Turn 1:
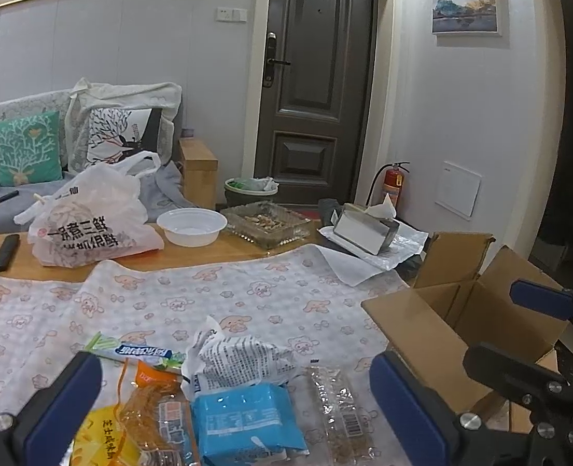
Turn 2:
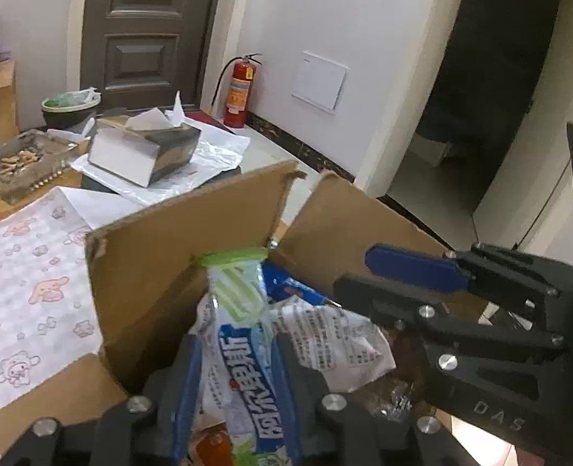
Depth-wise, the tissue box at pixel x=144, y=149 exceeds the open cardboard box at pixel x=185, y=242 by 8.0 inches.
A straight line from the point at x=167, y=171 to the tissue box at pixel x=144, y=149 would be 2.6 inches long.
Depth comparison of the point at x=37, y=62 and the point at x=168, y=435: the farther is the point at x=37, y=62.
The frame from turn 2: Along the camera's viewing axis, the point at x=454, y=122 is 95.0 inches out.
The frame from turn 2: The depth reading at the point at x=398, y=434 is 2.7 inches.
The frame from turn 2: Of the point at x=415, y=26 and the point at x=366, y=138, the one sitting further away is the point at x=366, y=138.
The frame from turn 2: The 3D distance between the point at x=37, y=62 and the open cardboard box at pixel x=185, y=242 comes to 66.4 inches.
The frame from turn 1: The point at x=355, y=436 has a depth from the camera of 10.3 inches.
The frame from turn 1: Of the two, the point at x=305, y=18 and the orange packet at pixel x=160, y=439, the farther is the point at x=305, y=18.
